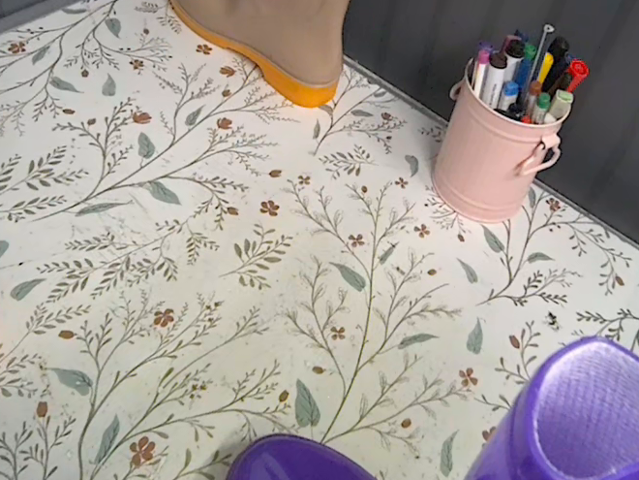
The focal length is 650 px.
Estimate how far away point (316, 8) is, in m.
0.591
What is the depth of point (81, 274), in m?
0.478
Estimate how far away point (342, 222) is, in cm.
56.4
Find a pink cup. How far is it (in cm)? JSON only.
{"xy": [494, 151], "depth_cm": 54.9}
